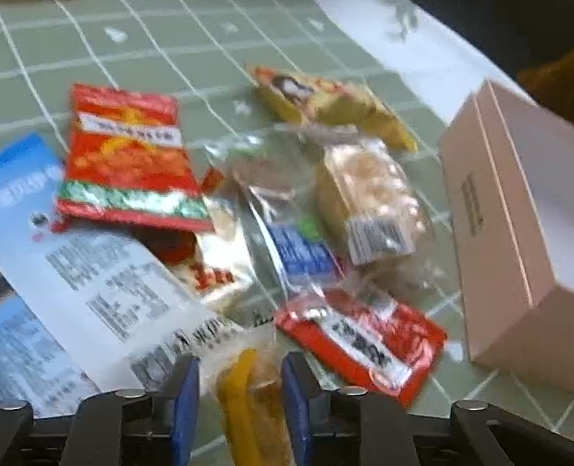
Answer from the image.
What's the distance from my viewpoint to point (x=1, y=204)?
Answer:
around 20.1 cm
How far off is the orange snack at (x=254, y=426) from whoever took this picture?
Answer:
around 14.6 cm
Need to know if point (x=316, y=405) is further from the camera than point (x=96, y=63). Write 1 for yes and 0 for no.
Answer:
0
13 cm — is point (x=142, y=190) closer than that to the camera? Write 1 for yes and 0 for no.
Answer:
0
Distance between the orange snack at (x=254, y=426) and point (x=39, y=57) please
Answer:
around 27.1 cm
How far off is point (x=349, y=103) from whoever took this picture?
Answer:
around 33.0 cm
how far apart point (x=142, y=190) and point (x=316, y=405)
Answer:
around 14.1 cm
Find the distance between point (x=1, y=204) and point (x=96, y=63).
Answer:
around 15.5 cm
